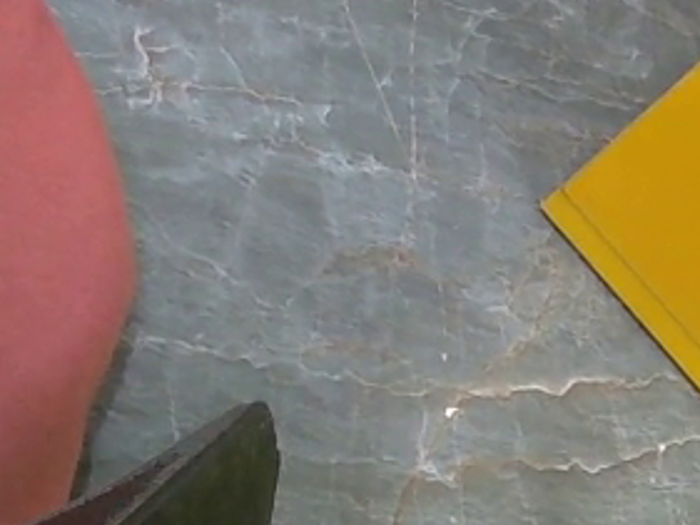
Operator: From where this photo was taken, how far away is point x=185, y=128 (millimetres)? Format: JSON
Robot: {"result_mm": 248}
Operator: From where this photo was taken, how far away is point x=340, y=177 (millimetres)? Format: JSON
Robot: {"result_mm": 256}
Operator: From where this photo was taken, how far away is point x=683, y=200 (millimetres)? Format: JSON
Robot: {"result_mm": 233}
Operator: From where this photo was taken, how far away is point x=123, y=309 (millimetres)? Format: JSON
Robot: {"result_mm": 198}
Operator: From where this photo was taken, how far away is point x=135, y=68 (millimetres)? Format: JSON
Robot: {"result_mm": 250}
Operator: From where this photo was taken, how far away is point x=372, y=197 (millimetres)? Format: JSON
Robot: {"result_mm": 257}
